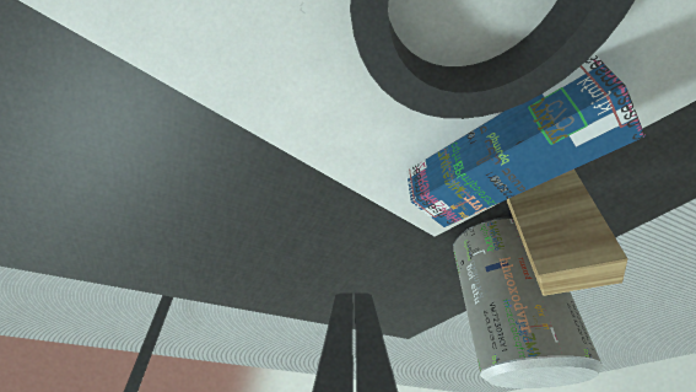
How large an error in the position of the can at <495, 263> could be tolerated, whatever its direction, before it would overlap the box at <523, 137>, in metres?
Around 0.050 m.

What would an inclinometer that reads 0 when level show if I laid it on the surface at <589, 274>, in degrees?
Around 0°.

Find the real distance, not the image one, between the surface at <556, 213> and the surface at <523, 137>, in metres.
Around 0.060 m.

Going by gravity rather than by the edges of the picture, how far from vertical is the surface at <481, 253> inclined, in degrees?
Around 0°.

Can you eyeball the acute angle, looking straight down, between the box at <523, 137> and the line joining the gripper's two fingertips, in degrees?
Around 44°.

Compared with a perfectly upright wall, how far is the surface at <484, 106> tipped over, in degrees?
Around 90°.

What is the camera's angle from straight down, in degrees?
Around 50°.

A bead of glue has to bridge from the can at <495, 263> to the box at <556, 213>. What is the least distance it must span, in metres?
Around 0.017 m.

